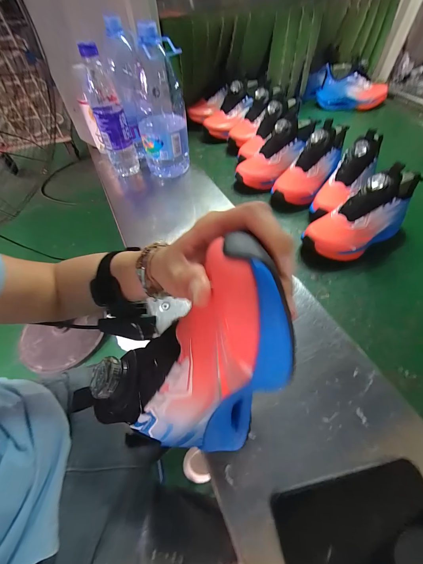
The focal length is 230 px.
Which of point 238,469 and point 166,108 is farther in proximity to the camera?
point 166,108

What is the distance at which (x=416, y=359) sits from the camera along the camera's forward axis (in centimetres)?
33.4

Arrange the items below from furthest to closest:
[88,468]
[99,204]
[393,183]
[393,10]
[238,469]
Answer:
[99,204] > [393,10] > [393,183] > [88,468] > [238,469]

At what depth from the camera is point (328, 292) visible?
394 millimetres

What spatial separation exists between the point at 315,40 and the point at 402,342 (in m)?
0.893

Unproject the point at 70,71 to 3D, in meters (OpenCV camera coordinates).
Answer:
(-0.337, -0.503, 0.560)

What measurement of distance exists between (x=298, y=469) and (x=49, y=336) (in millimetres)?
1160

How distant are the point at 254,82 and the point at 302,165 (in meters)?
0.365

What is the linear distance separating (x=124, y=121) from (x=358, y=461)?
0.660 meters

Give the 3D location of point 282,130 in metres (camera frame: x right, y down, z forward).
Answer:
(0.160, -0.340, 0.525)

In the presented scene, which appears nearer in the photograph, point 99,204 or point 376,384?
point 376,384

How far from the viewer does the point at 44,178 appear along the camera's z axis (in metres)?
1.808

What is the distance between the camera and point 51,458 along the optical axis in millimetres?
300

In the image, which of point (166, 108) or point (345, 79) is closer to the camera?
point (166, 108)

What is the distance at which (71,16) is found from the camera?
1.553ft

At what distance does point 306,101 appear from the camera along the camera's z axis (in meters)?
0.831

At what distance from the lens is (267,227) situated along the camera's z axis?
0.400 ft

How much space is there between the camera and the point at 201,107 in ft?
2.421

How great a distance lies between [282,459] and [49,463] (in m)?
0.285

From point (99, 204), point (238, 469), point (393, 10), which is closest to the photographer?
point (238, 469)

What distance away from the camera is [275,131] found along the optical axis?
1.760 ft

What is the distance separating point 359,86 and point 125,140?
31.18 inches

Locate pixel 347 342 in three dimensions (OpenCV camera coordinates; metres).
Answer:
(0.185, 0.082, 0.320)
